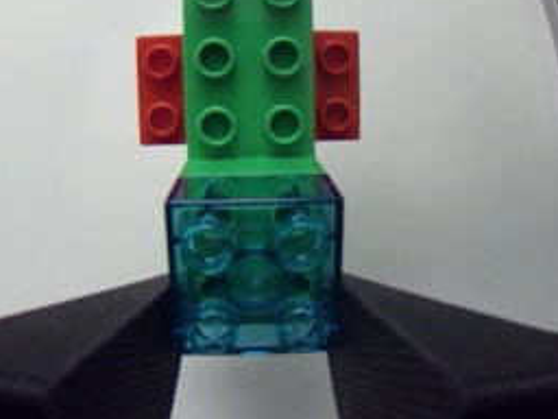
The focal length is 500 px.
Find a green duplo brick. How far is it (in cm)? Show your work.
Pixel: (247, 1)
Edge pixels: (183, 69), (311, 65)
Apparent span = sqrt((311 - 183)^2 + (69 - 65)^2) = 128 px
Real span: about 3.0 cm
Distance from the camera = focal length * real span / apparent span = 500 * 3.0 / 128 = 11.7 cm
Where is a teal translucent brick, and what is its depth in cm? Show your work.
Pixel: (253, 223)
Edge pixels: (253, 177), (253, 352)
Apparent span = 352 - 177 = 175 px
Real span: about 3.5 cm
Distance from the camera = focal length * real span / apparent span = 500 * 3.5 / 175 = 10.0 cm
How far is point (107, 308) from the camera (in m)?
0.071
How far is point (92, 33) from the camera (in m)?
0.277
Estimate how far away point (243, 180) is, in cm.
10.3
